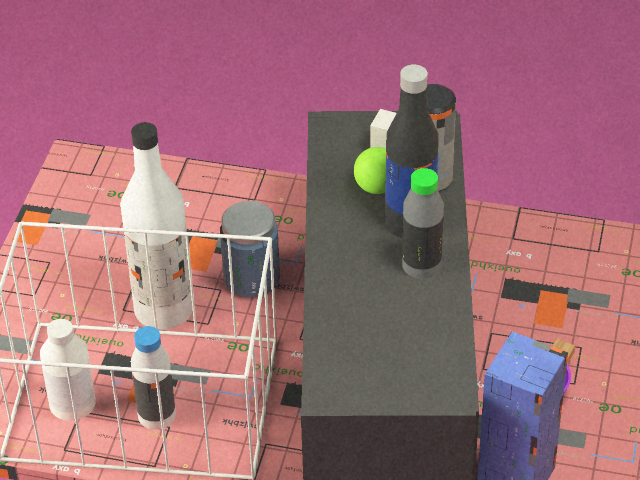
From where the picture was taken, the bottle at (408, 144) is about 7 feet away.
By my estimate, the surface at (135, 335) is 7 feet from the camera.
The z-distance from the camera to the box at (522, 411) is 7 feet.
The z-distance from the camera to the surface at (372, 397) is 7 feet.
Looking through the camera, the ball at (371, 170) is about 7 feet away.
Looking through the camera, the surface at (145, 335) is about 7 feet away.
The image puts the surface at (468, 445) at a depth of 7 feet.
The surface at (139, 385) sits 7 feet from the camera.
